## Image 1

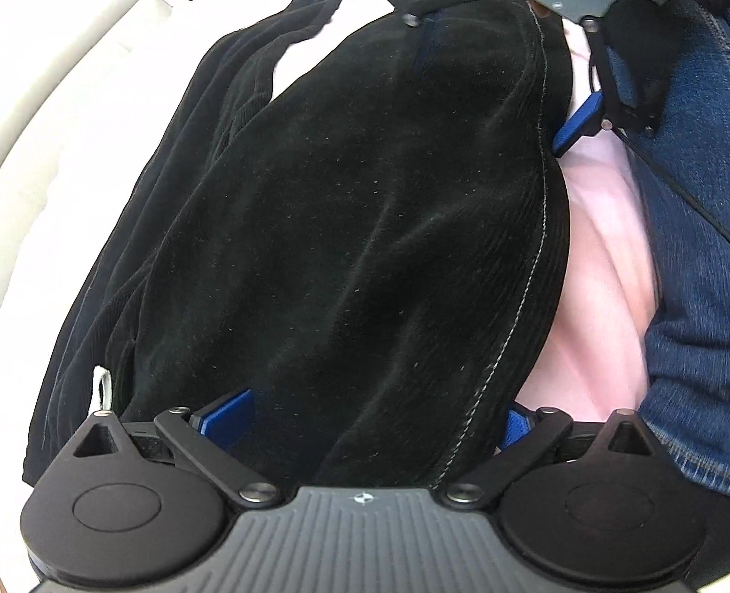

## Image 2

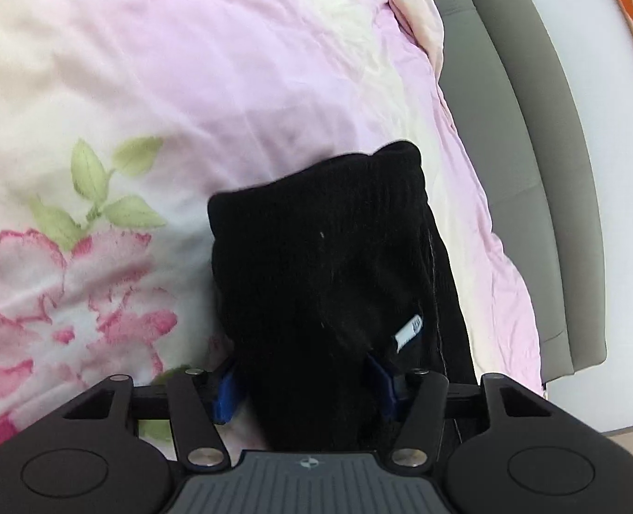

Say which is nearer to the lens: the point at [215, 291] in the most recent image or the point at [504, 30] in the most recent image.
The point at [215, 291] in the most recent image is closer to the camera.
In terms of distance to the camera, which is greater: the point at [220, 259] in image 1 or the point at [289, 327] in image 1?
It's the point at [220, 259] in image 1.
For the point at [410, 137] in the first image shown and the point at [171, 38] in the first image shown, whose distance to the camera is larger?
The point at [171, 38] in the first image shown, it's more distant.
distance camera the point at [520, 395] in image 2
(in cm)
The depth is 7 centimetres.
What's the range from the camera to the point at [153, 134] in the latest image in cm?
Around 13 centimetres.
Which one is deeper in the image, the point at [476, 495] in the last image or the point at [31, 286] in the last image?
My answer is the point at [31, 286] in the last image.
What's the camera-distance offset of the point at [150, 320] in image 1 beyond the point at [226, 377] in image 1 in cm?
Around 3 centimetres, I think.
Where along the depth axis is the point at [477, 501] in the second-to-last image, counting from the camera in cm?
It's about 6 centimetres away.
